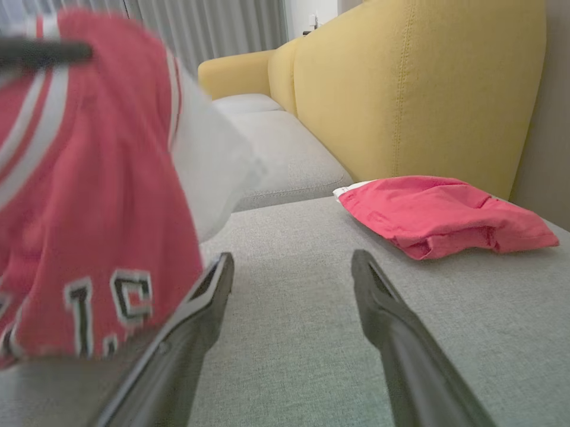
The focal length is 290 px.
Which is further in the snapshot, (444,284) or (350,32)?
(350,32)

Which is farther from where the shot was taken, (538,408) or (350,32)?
(350,32)

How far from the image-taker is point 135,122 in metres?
0.160

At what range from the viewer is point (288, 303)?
23.5 cm

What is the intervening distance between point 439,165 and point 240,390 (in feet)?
1.778

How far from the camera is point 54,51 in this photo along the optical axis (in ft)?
0.470

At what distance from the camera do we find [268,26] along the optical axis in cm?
320.5

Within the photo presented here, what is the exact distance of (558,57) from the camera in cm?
50.6

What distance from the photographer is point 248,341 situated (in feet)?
0.675

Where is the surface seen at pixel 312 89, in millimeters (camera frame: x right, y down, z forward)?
(101, -462, 1133)

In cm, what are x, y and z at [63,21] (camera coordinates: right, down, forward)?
(-11.4, -9.9, 15.3)

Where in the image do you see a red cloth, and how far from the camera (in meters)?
(443,217), 0.260 meters

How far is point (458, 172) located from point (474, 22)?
24.8 cm

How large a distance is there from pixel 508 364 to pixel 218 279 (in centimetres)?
19.5

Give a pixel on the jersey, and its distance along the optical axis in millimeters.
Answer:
[85,202], 150 millimeters

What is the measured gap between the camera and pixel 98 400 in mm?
177

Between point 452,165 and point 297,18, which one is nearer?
point 452,165

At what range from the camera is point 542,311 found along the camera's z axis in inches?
8.06

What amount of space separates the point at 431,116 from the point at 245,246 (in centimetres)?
42.0
